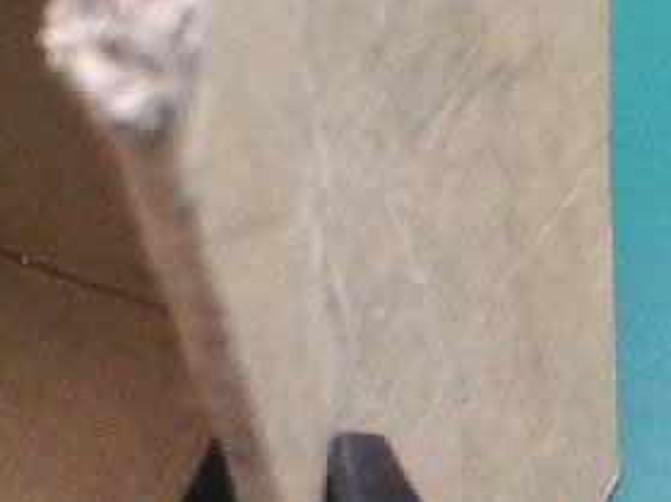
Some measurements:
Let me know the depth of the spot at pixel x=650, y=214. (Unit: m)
0.275 meters
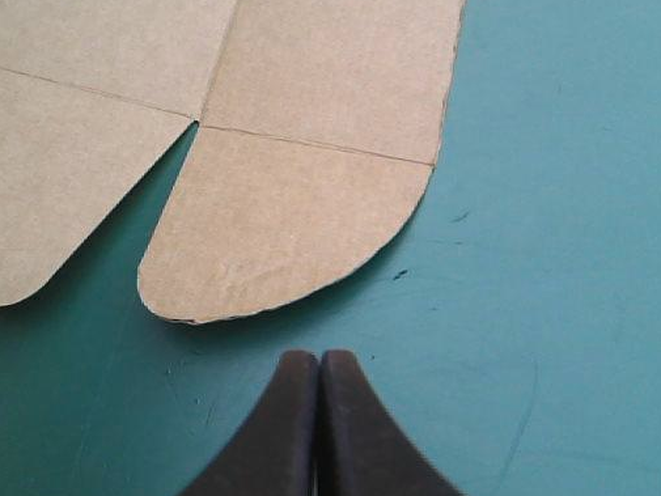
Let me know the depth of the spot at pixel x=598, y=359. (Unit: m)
0.226 meters
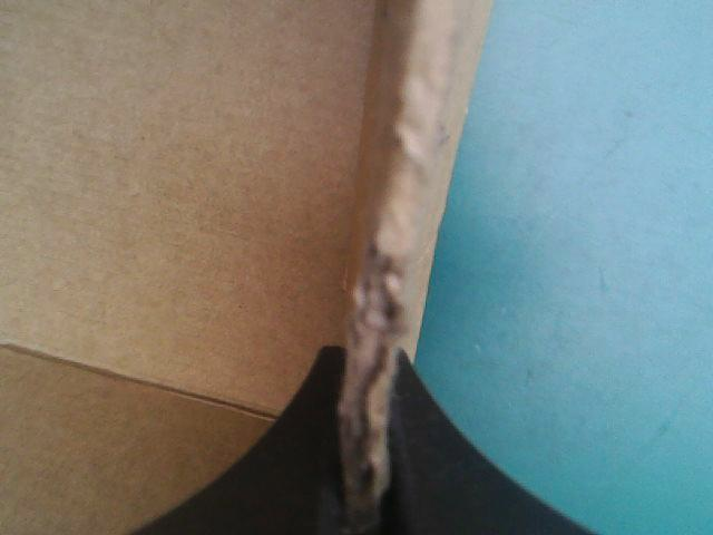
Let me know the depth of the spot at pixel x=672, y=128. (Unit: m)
0.188 meters
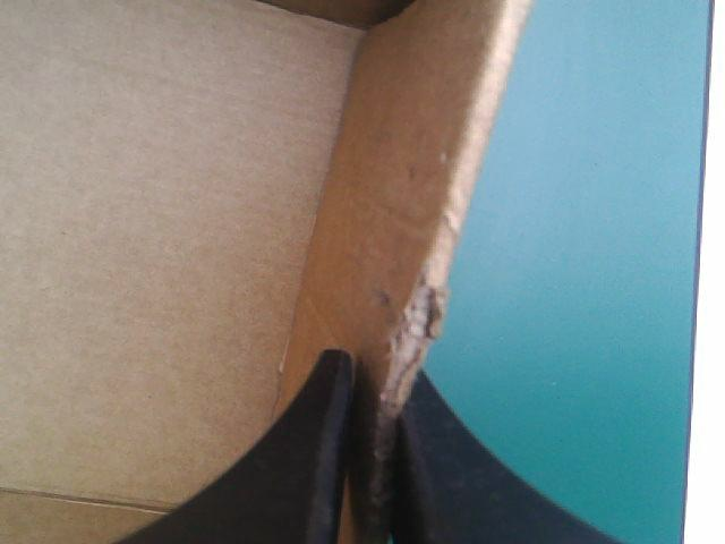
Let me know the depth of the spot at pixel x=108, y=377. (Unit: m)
0.189 meters
